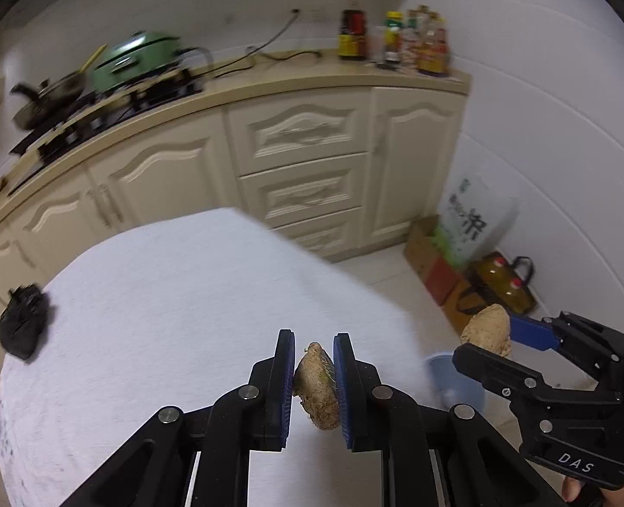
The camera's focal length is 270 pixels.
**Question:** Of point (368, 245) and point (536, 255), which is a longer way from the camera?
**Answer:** Point (368, 245).

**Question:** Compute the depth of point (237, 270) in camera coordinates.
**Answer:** 300 mm.

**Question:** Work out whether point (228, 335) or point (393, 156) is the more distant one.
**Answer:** Point (393, 156).

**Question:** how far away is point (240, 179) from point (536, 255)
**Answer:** 1002 mm.

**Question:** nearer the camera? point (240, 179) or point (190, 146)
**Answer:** Point (190, 146).

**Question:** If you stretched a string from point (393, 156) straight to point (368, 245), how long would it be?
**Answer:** 382 mm.

